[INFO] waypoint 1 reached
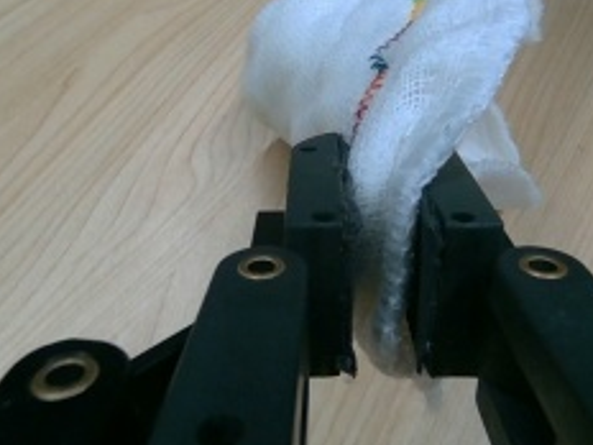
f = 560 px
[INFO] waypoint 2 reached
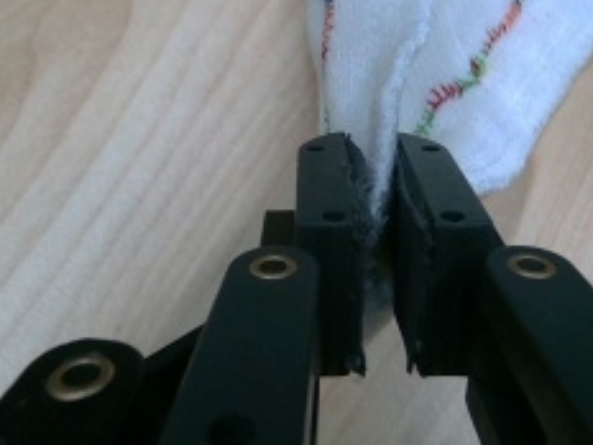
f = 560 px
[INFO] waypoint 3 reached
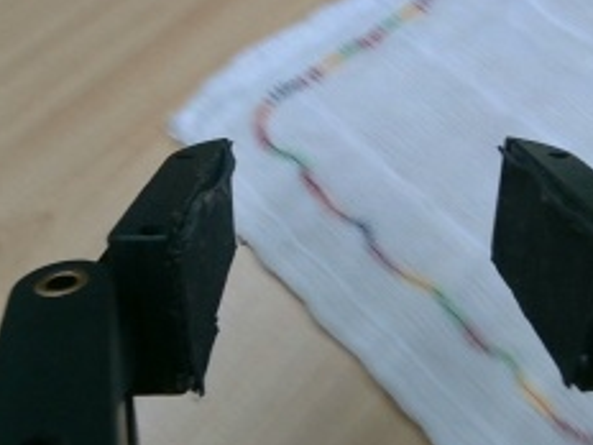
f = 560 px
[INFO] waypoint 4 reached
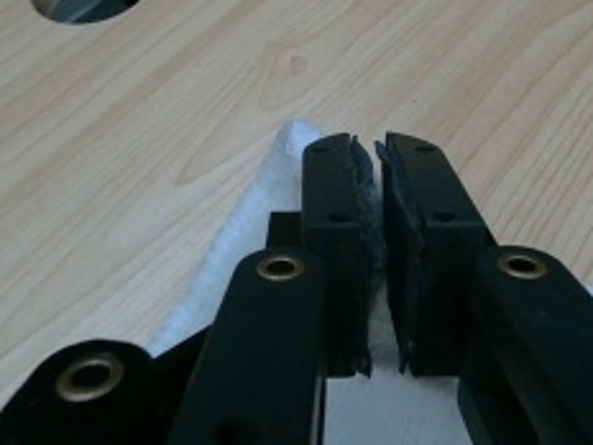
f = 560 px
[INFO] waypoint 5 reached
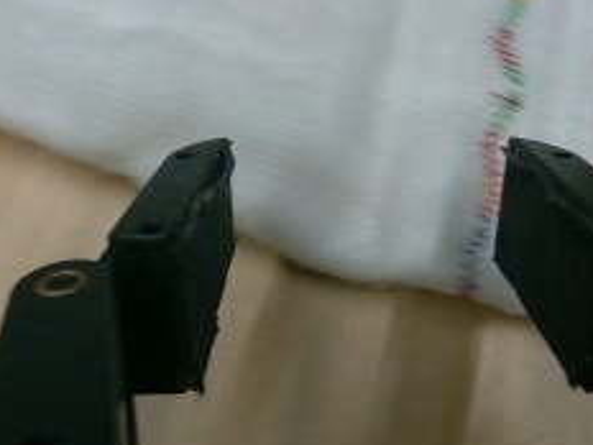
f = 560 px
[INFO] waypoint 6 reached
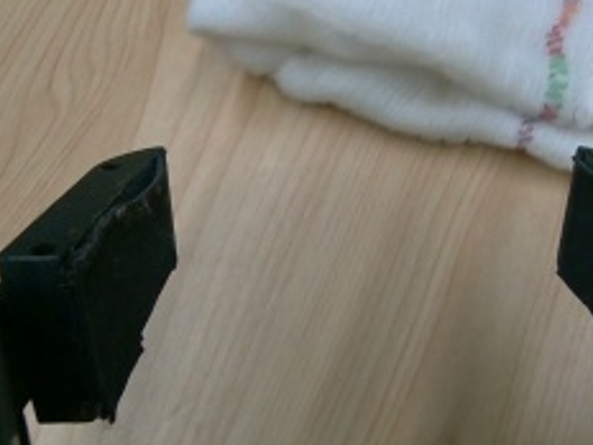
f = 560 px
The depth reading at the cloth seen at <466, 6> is 137 millimetres.
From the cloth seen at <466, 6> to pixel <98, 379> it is 120 millimetres.
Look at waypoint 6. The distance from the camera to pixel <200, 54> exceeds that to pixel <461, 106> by 43 millimetres.
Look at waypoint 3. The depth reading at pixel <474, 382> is 159 millimetres.
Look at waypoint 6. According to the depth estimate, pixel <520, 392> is 129 millimetres from the camera.
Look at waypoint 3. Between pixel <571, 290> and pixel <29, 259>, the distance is 175 millimetres.
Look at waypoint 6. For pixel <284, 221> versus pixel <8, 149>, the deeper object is pixel <8, 149>.
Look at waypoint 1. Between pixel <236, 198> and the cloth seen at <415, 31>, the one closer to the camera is the cloth seen at <415, 31>.
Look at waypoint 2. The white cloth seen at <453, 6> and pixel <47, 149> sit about 118 millimetres from each other.
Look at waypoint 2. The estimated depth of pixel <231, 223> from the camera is 136 millimetres.
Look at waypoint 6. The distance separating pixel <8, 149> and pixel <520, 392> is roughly 172 millimetres.
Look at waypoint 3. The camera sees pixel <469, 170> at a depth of 191 millimetres.
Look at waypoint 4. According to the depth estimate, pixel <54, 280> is 165 millimetres from the camera.
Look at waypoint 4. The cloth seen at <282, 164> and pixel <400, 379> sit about 75 millimetres from each other.
